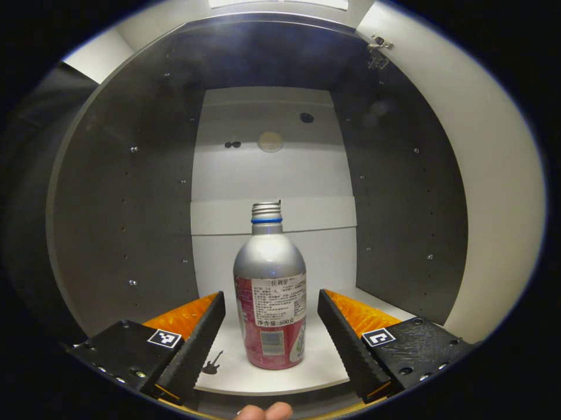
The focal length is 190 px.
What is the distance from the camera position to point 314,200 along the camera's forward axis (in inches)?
15.26

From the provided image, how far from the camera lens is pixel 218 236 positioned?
35.5 centimetres

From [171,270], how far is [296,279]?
207mm

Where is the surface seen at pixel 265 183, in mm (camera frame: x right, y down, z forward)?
(-32, -62, 381)

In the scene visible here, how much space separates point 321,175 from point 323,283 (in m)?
0.271

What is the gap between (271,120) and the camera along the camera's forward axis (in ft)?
1.312

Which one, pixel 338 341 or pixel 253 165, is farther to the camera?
pixel 253 165

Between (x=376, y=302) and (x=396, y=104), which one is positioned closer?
(x=396, y=104)

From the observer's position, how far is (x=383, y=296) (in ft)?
0.896

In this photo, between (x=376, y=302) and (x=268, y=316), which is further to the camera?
(x=376, y=302)

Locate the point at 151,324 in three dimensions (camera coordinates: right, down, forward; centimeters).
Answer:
(-8.0, 8.1, 7.4)

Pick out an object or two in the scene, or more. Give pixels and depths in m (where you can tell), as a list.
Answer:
- cabinet [324, 372]
- silver bottle [270, 289]: 0.123 m

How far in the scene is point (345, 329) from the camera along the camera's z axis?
85 mm

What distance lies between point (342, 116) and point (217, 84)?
346 mm

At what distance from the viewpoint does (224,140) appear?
381mm

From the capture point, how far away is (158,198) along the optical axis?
0.719ft

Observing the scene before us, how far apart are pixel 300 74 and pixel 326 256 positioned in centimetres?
50.9

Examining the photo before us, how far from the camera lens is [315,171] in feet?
1.302
